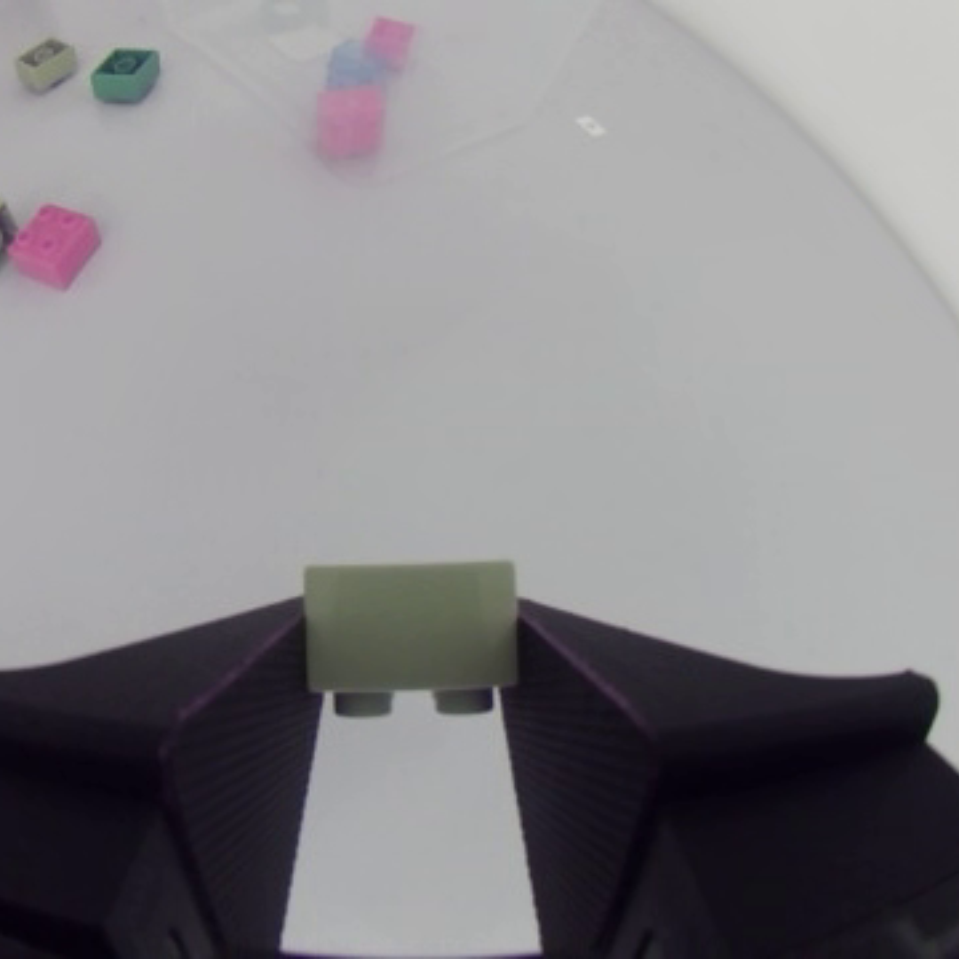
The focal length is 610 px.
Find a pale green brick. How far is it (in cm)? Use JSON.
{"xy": [411, 635], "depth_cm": 8.5}
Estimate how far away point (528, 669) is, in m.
0.08
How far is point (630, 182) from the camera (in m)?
0.33
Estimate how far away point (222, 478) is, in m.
0.22
